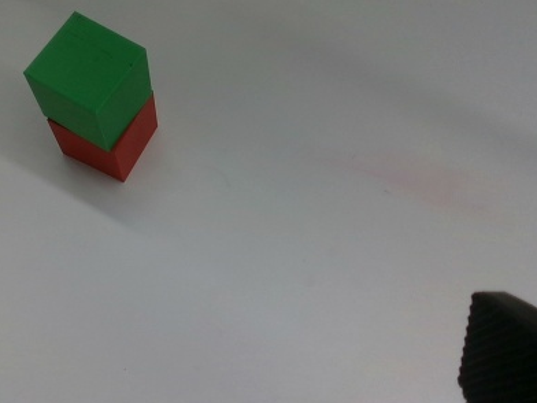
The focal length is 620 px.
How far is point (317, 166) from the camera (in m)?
0.431
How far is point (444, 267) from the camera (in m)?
0.404
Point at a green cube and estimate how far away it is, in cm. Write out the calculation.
Location: (86, 74)
Edge pixels: (46, 46), (136, 113)
Size in the image = √((136 - 46)² + (113 - 46)²) = 112 px
True size ≈ 6.6 cm
Depth = focal length × true size / size in the image = 620 × 6.6 / 112 = 36.5 cm
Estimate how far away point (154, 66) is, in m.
0.462
